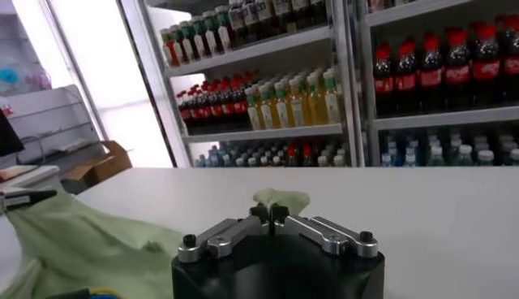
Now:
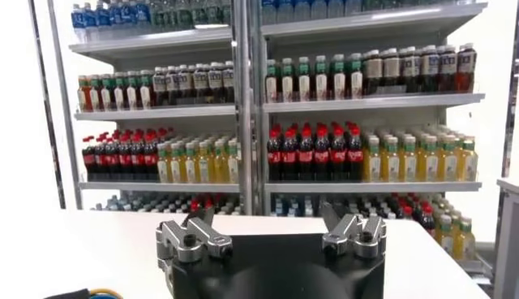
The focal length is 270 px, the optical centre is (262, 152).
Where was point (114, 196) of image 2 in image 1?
[214, 146]
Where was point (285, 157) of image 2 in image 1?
[401, 82]
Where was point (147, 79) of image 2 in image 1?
[224, 16]
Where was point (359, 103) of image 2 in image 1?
out of view
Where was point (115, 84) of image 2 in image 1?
[194, 31]
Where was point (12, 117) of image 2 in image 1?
[126, 84]
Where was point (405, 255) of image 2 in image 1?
out of view
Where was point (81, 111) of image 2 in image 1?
[170, 68]
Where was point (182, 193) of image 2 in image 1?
[278, 139]
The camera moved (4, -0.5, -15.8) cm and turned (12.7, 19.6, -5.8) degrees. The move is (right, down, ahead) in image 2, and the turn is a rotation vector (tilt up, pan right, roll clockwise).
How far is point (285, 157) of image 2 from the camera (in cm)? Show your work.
Match in image 1: (401, 82)
Lens distortion: small
Corrected for the turn = (401, 82) rotated by (-12.7, -19.6, 5.8) degrees = (299, 156)
Shift in x = 299 - 285 = 14 px
Pixels from centre = 299 - 262 = 37 px
Depth = (focal length · move right - pixels from centre · move ahead) / shift = (270 · 4 - 37 · (-15.8)) / 14 = (1080 - (-584.6)) / 14 = 1664.6 / 14 = 118.9 cm
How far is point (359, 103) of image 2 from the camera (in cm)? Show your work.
Match in image 1: out of view, so can't triangulate
Depth by eye ≈ 109.8 cm
